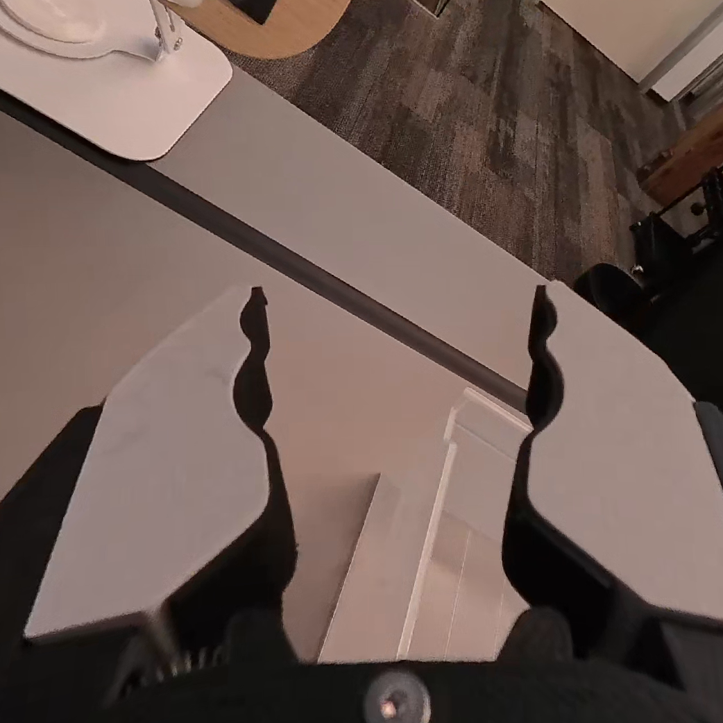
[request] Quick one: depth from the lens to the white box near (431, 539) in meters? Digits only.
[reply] 0.25
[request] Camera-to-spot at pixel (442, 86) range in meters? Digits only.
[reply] 2.14
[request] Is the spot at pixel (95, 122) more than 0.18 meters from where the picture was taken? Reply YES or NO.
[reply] YES
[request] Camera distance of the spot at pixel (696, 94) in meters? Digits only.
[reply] 3.91
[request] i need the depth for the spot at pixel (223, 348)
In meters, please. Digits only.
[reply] 0.11
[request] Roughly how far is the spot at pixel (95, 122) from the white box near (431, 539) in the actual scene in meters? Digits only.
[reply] 0.34
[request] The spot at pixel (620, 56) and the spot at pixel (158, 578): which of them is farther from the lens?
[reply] spot at pixel (620, 56)
